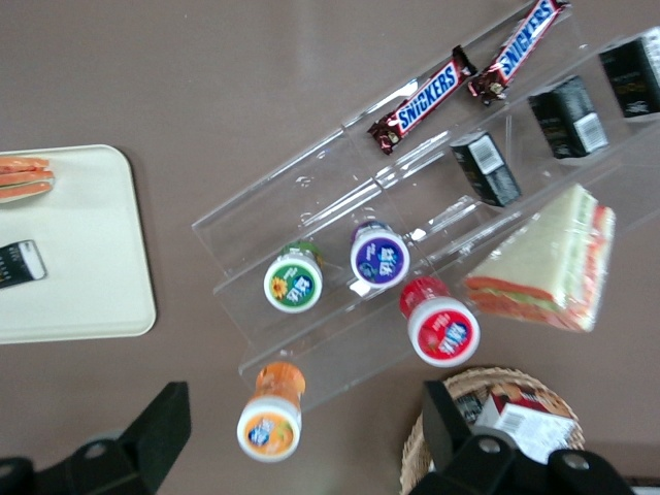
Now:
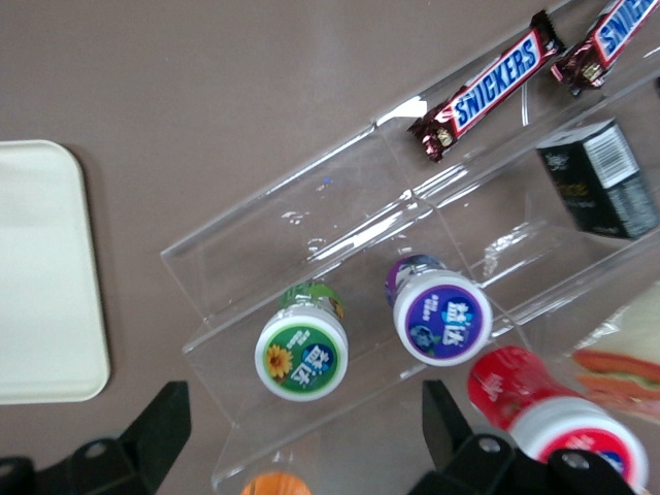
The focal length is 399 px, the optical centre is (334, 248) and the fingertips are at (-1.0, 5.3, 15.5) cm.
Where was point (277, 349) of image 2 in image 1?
[278, 279]
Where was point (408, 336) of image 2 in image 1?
[358, 270]
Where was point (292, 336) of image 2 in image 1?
[286, 271]
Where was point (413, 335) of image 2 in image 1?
[361, 269]
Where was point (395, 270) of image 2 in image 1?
[355, 231]
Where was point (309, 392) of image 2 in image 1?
[299, 306]
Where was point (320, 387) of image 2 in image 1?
[305, 302]
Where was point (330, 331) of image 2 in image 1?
[310, 268]
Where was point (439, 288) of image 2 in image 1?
[376, 239]
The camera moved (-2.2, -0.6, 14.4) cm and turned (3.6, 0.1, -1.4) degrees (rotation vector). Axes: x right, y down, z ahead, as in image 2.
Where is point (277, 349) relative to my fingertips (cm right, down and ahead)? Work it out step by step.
In image 1: (278, 279)
Lens distortion: small
Corrected for the turn = (278, 279) rotated by (-3.6, -0.1, 1.4) degrees = (276, 303)
Disparity in y = 303 − 349 = -46 px
Pixels from centre = 303 − 248 = 55 px
Depth = (focal length × move down − pixels from centre × move ahead) / disparity = (399 × (-0.6) − 55 × 14.4) / (-46) = (-239.4 − 792) / (-46) = -1031.4 / (-46) = 22.4 cm
Right of the camera = (x − centre x) × depth / focal length = (277 − 334) × 22.4 / 399 = -3.2 cm
Down from the camera = (y − centre y) × depth / focal length = (349 − 248) × 22.4 / 399 = 5.7 cm
Offset = (right, down, depth) − fingertips = (-3.2, 5.7, 22.4) − (-1.0, 5.3, 15.5) = (-2.2, 0.4, 6.9) cm
Is that point where the fingertips would close? no
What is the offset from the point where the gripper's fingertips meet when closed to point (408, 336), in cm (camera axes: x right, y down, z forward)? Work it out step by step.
In image 1: (358, 270)
Lens distortion: small
Corrected for the turn = (358, 270) rotated by (-3.6, -0.1, 1.4) degrees = (357, 296)
Disparity in x = 357 − 408 = -51 px
Pixels from centre = 357 − 334 = 23 px
Depth = (focal length × move right − pixels from centre × move ahead) / disparity = (399 × (-2.2) − 23 × 14.4) / (-51) = (-877.8 − 331.2) / (-51) = -1209 / (-51) = 23.7 cm
Right of the camera = (x − centre x) × depth / focal length = (408 − 334) × 23.7 / 399 = 4.4 cm
Down from the camera = (y − centre y) × depth / focal length = (336 − 248) × 23.7 / 399 = 5.2 cm
Offset = (right, down, depth) − fingertips = (4.4, 5.2, 23.7) − (-1.0, 5.3, 15.5) = (5.4, -0.1, 8.2) cm
Is that point where the fingertips would close? no
